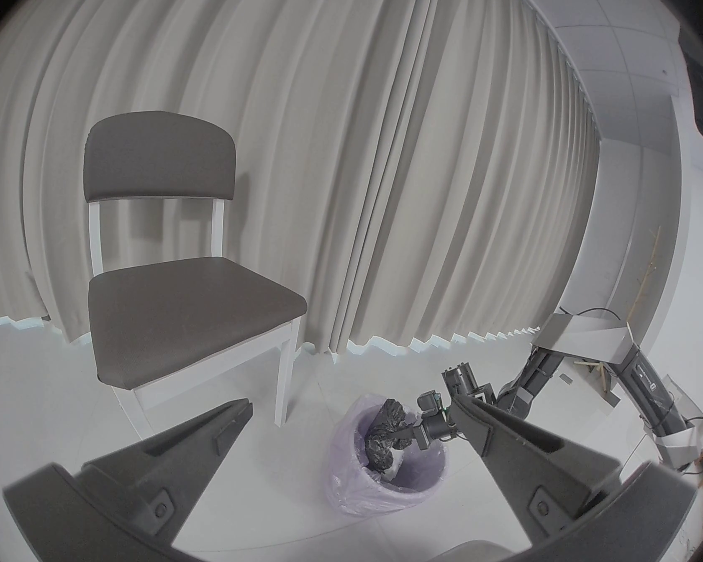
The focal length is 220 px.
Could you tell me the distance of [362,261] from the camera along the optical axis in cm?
84.1

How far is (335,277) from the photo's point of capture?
0.83 meters

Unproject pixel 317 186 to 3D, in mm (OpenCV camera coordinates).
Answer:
(-111, -317, 691)

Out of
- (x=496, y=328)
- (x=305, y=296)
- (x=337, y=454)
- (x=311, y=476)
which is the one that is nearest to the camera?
(x=337, y=454)

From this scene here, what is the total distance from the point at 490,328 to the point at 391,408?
1577 mm

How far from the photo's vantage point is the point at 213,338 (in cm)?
26.0

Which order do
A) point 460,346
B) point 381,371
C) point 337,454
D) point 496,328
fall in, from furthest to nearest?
1. point 496,328
2. point 460,346
3. point 381,371
4. point 337,454

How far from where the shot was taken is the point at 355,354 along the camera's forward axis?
1.03 metres

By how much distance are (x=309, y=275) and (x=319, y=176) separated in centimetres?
35.0

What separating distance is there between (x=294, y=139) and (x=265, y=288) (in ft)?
1.68

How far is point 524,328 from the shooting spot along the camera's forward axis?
1912 millimetres

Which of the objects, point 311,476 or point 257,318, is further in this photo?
point 311,476

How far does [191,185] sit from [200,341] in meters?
0.43

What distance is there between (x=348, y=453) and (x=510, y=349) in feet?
5.86

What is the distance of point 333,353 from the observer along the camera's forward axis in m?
1.00

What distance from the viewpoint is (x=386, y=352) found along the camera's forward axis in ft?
3.67

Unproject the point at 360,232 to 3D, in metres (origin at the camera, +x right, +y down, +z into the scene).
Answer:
(0.033, -0.180, 0.792)

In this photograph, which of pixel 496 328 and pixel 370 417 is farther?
pixel 496 328

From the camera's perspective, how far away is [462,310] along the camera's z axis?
4.145 ft

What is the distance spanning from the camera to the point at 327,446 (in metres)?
0.54

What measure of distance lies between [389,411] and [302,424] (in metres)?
0.34

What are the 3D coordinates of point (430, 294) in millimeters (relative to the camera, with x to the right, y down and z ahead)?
(404, 64, 1065)

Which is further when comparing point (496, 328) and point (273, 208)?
point (496, 328)
